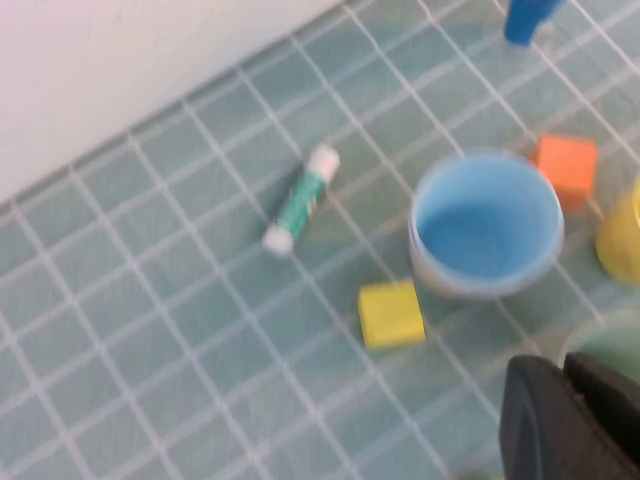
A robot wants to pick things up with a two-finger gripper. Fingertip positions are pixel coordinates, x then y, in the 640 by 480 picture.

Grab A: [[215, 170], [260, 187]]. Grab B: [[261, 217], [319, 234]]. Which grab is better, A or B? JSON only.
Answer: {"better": "B", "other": "misses"}

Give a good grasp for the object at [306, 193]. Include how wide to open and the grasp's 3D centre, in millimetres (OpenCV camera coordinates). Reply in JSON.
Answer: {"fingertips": [[278, 191], [328, 216]], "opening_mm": 40, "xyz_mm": [-13, -31, 432]}

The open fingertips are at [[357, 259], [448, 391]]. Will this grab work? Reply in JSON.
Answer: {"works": false, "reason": "misses"}

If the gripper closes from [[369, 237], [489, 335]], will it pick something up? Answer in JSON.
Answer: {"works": false, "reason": "slips"}

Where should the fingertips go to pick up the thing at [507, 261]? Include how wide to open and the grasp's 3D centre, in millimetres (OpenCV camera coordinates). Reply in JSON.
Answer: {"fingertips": [[412, 185], [547, 274]], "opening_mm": 90, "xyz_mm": [89, -10, 348]}

